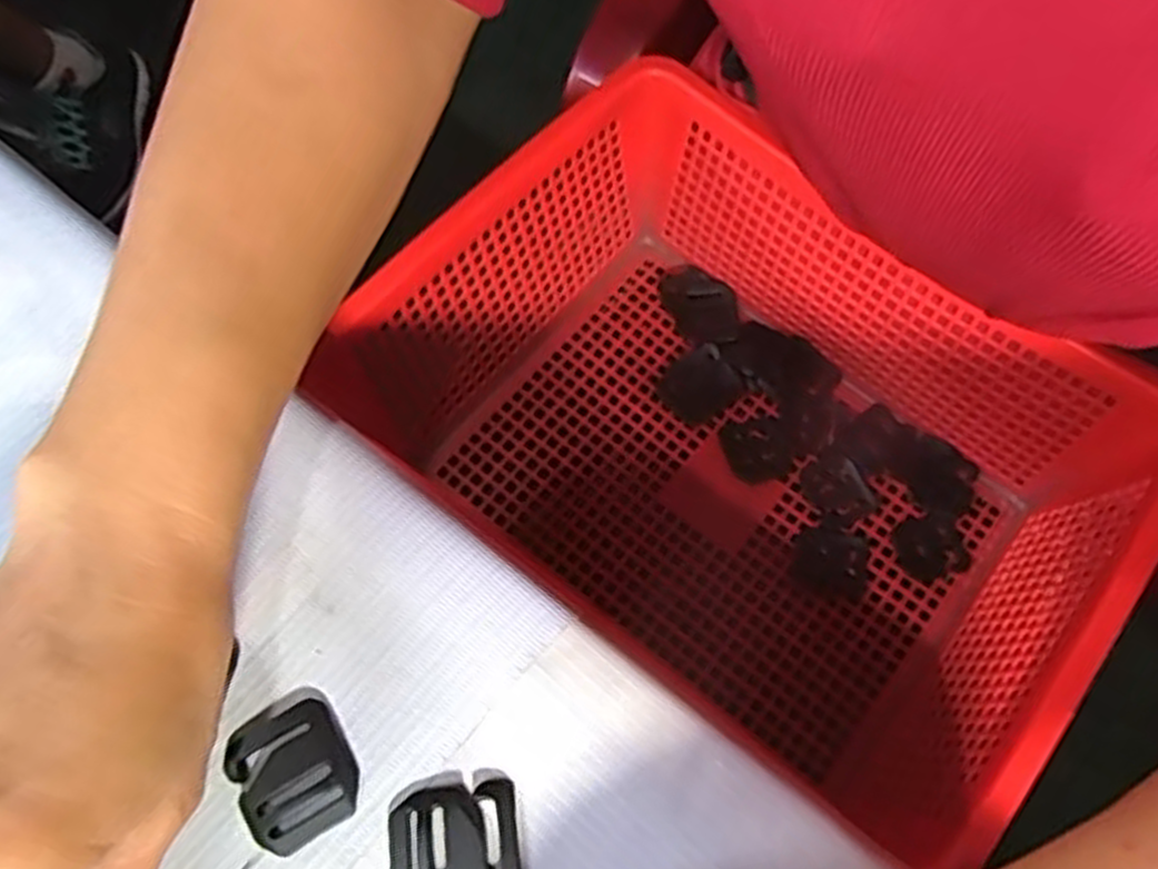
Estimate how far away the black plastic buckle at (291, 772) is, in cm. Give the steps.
Endpoints: (262, 709), (322, 834)
True span ≈ 3.9 cm
Apparent span = √((322 − 262)² + (834 − 709)²) = 139 px
Focal length ≈ 880 px
Depth = focal length × true span ÷ apparent span = 880 × 3.9 ÷ 139 = 24.7 cm
